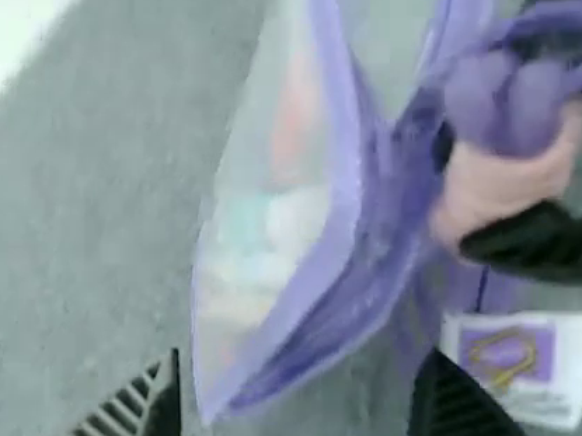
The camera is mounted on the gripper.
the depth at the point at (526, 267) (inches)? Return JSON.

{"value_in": 4}

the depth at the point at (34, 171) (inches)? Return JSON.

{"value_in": 17}

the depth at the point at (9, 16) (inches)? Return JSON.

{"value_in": 19}

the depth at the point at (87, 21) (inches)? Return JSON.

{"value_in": 19}

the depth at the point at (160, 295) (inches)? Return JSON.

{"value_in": 13}

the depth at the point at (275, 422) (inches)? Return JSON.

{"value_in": 11}

